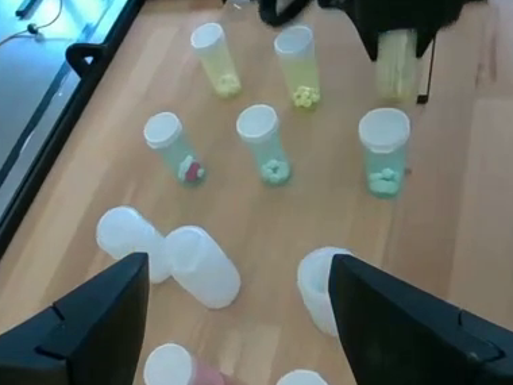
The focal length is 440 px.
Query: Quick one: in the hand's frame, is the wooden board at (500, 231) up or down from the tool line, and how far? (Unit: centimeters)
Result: 9.9 centimeters down.
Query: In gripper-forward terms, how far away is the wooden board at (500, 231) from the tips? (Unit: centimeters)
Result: ~25.9 centimeters.
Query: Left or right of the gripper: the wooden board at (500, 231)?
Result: Right.
